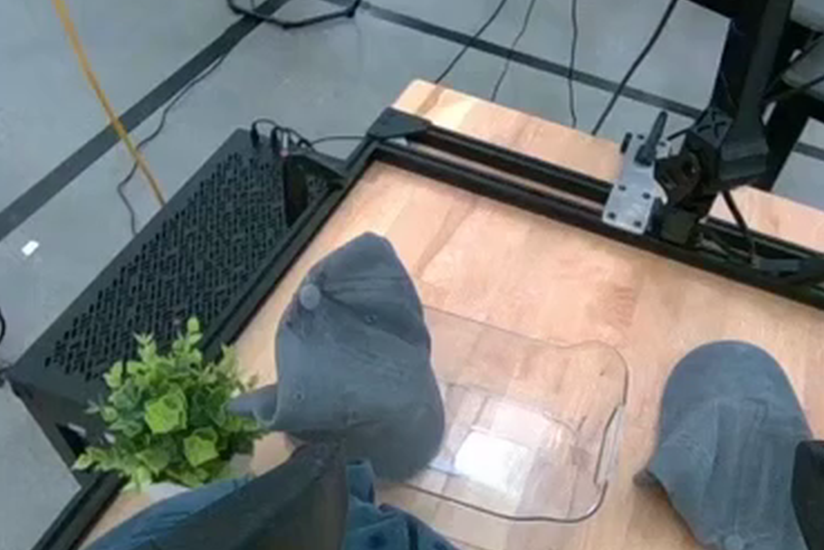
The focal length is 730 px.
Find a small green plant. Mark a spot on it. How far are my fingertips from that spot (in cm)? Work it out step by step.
Where the fingertips would meet: pixel (561, 465), depth ≈ 11.0 cm
Small green plant: pixel (177, 403), depth ≈ 45.6 cm
Forward = object depth − fingertip depth = 45.6 − 11.0 = 34.6 cm
Right of the fingertips ≈ -21.1 cm
Down from the fingertips ≈ 2.2 cm
Distance = √(forward² + right² + down²) = √(34.6² + (-21.1)² + 2.2²) = 40.6 cm
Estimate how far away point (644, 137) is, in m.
0.947
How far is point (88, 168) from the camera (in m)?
2.014
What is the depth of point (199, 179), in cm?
121.1
